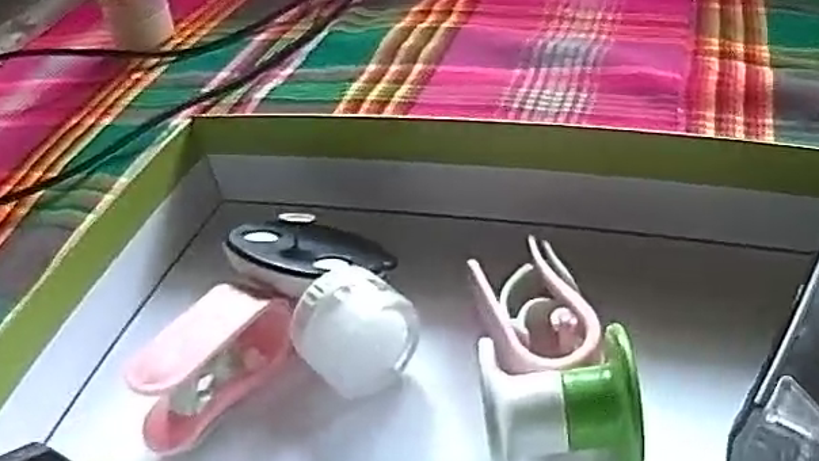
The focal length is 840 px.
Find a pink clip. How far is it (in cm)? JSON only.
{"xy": [227, 343], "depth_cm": 19.3}
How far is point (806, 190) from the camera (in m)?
0.202
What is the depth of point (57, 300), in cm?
20.7
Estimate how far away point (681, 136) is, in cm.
20.5
